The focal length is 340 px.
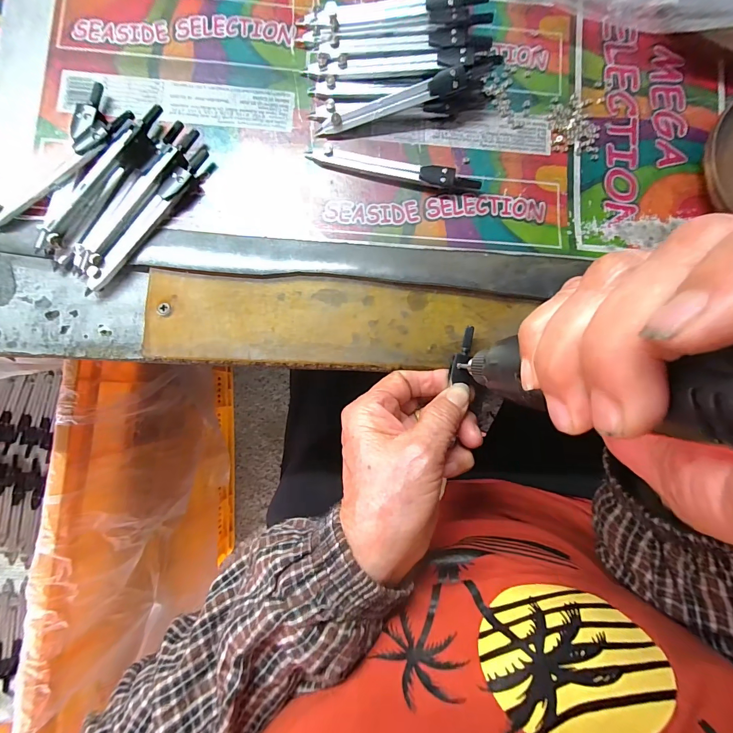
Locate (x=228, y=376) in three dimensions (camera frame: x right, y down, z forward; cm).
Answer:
(-33.0, 2.5, 82.3)

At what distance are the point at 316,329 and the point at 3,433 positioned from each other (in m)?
0.523

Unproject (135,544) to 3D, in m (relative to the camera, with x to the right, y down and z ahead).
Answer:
(-0.265, 0.204, 0.395)

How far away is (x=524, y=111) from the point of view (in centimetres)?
24.0

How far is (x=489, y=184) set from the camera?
0.234 meters

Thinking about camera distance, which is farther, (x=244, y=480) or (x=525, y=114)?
(x=244, y=480)

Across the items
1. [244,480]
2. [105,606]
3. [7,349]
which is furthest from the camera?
[244,480]

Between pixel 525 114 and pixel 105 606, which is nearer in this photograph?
pixel 525 114

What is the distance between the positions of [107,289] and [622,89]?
1.245 ft

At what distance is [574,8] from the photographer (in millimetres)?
247

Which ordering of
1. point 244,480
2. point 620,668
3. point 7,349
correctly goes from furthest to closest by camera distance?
point 244,480 → point 7,349 → point 620,668

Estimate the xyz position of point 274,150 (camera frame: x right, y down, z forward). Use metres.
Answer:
(-0.062, -0.146, 0.232)

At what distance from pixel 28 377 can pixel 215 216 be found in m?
0.437

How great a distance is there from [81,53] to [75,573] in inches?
17.10

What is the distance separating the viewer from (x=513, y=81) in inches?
9.52

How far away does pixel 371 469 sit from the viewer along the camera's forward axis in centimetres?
17.7

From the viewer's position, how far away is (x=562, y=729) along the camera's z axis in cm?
13.6

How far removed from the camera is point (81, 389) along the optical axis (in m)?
0.340

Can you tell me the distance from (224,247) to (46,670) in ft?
1.364

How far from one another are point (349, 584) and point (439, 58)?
0.312m

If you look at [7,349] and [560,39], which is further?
[560,39]

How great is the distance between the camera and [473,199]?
0.233 meters

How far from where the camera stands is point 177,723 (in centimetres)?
16.9
